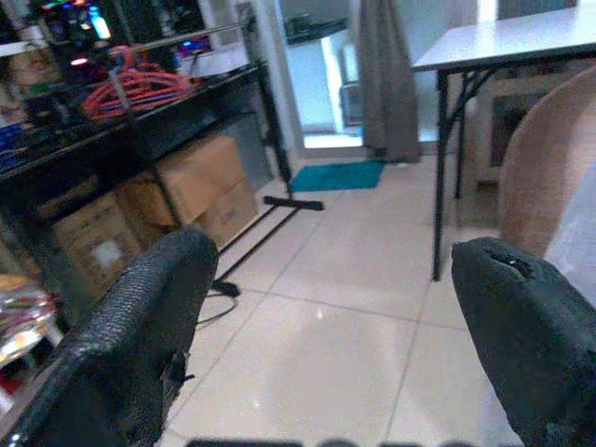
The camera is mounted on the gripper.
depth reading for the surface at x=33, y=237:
100.8 centimetres.
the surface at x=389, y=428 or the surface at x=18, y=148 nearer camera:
The surface at x=389, y=428.
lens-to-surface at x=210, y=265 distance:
10.0 centimetres.
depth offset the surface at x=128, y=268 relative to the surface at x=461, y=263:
-2.2 centimetres.
